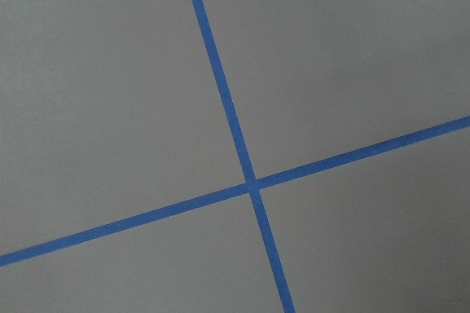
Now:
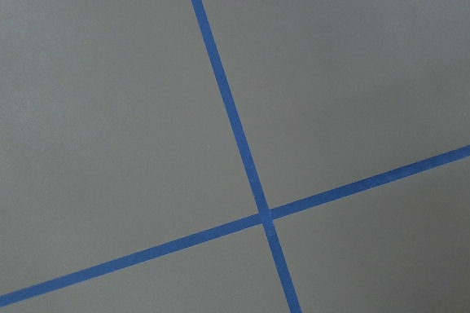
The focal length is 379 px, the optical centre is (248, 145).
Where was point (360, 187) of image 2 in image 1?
[345, 159]
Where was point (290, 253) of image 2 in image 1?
[275, 222]
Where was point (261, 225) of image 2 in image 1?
[247, 194]
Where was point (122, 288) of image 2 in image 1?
[111, 252]
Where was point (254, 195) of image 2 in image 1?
[242, 165]
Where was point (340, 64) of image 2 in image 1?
[329, 38]
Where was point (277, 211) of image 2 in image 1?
[264, 181]
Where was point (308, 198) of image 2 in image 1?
[294, 169]
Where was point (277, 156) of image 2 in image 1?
[265, 127]
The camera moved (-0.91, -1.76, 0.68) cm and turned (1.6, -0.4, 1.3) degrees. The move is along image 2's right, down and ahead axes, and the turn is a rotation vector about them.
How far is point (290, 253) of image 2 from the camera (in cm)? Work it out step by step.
Same point in image 1: (275, 222)
Lens distortion: small
Without the rotation = (275, 222) rotated by (-1.6, 0.4, -1.3) degrees = (280, 232)
Parallax in y = 232 − 253 = -21 px
Pixels from centre = 232 − 145 = 87 px
Depth = (focal length × move down − pixels from centre × move ahead) ÷ parallax = (379 × (-1.76) − 87 × 0.68) ÷ (-21) = (-667.04 − 59.16) ÷ (-21) = -726.2 ÷ (-21) = 34.6 cm
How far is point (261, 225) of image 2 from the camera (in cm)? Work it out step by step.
Same point in image 1: (247, 194)
Lens distortion: small
Without the rotation = (247, 194) rotated by (-1.6, 0.4, -1.3) degrees = (251, 205)
Parallax in y = 205 − 225 = -20 px
Pixels from centre = 205 − 145 = 60 px
Depth = (focal length × move down − pixels from centre × move ahead) ÷ parallax = (379 × (-1.76) − 60 × 0.68) ÷ (-20) = (-667.04 − 40.8) ÷ (-20) = -707.84 ÷ (-20) = 35.4 cm
